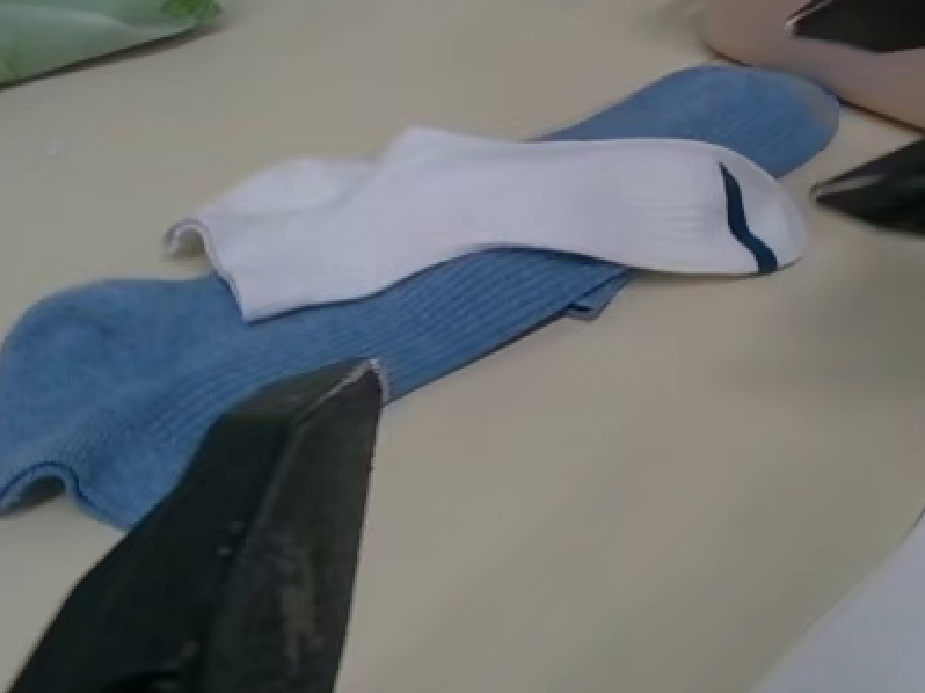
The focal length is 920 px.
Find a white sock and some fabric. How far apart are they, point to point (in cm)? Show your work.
White sock: at (314, 230), depth: about 29.0 cm
Fabric: at (119, 374), depth: about 23.9 cm
Difference in the image plane: about 5.5 cm
Depth difference = 29.0 - 23.9 = 5.1 cm
Straight-line distance = sqrt(difference in the image plane^2 + depth difference^2) = sqrt(5.5^2 + 5.1^2) = 7.5 cm
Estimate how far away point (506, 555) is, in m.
0.213
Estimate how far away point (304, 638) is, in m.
0.073
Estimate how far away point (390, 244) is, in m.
0.287
